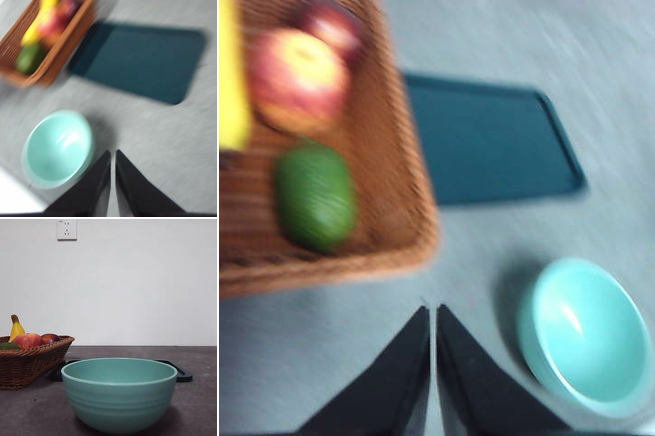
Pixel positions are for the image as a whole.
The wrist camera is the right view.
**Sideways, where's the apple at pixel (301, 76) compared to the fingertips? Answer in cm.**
Left: 9.6 cm.

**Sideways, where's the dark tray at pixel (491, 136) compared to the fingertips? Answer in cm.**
Right: 6.5 cm.

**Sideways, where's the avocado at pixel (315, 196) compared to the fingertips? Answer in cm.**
Left: 7.9 cm.

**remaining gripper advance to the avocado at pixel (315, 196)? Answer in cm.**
15.6 cm.

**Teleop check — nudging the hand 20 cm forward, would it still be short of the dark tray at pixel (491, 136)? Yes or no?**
Yes.

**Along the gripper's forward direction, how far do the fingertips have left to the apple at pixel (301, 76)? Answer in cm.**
20.7 cm.

